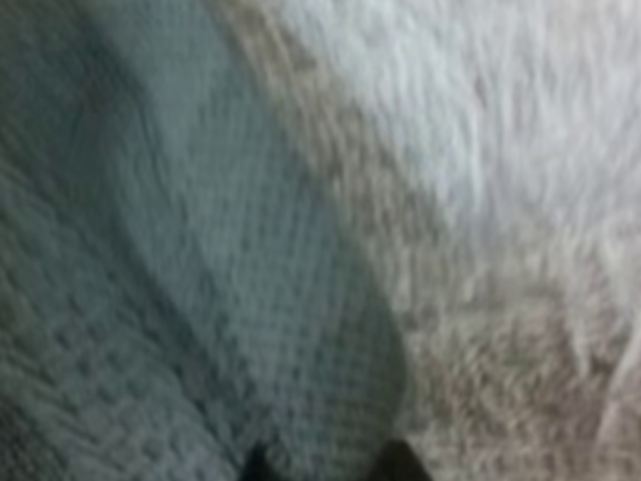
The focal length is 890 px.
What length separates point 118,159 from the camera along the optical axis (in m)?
0.131

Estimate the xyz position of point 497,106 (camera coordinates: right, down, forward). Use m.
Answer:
(0.019, -0.014, 0.099)

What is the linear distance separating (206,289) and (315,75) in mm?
33

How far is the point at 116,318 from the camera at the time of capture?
0.443 feet

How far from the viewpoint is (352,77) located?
10.8 cm

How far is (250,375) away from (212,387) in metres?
0.012

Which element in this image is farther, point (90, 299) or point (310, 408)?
point (90, 299)

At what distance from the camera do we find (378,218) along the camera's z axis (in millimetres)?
109

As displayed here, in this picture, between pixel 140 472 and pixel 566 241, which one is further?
pixel 140 472

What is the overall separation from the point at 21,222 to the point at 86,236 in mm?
13

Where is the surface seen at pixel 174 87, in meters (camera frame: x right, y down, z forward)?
(-0.020, -0.021, 0.122)

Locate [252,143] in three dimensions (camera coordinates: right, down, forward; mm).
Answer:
(-9, -13, 117)

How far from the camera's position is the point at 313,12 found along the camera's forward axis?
10.8cm

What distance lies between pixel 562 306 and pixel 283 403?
0.034m

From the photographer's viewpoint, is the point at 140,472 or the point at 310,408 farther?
the point at 140,472

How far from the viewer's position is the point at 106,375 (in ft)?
0.451

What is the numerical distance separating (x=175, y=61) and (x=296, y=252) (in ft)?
0.103

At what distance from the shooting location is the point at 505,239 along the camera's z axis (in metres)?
0.101

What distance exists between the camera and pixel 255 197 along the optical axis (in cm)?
11.6

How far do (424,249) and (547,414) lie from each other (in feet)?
0.076

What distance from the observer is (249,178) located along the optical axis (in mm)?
117
